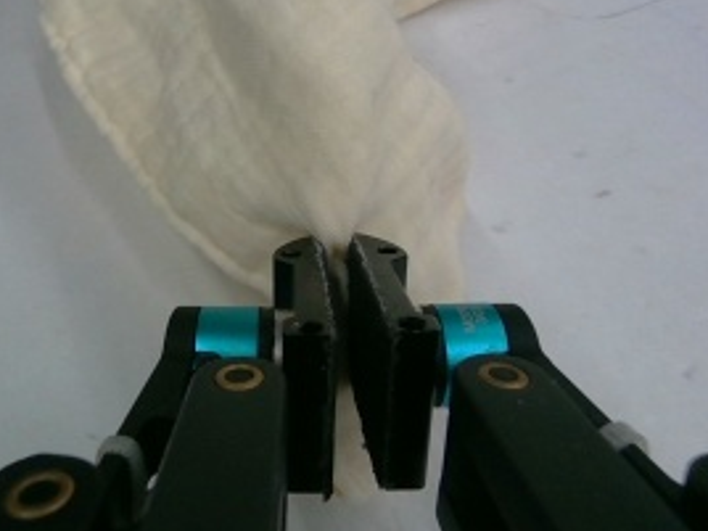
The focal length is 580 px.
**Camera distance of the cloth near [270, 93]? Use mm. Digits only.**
122

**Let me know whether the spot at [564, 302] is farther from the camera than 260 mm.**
no

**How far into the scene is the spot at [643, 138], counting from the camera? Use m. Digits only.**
0.18

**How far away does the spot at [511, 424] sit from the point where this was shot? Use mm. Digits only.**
64

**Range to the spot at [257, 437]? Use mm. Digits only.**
59

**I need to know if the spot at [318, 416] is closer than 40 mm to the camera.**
no

